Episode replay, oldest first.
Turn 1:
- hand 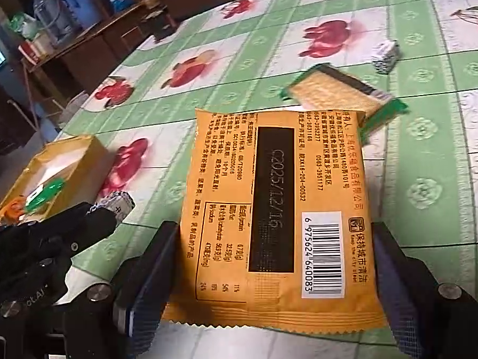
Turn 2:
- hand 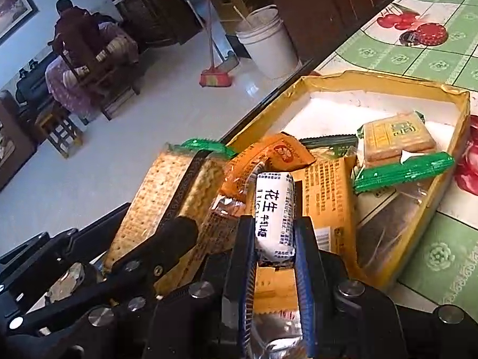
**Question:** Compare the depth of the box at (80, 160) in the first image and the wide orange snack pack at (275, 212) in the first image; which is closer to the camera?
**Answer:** That would be the wide orange snack pack.

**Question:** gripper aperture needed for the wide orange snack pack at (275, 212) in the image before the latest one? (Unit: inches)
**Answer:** Maybe 2.6 inches.

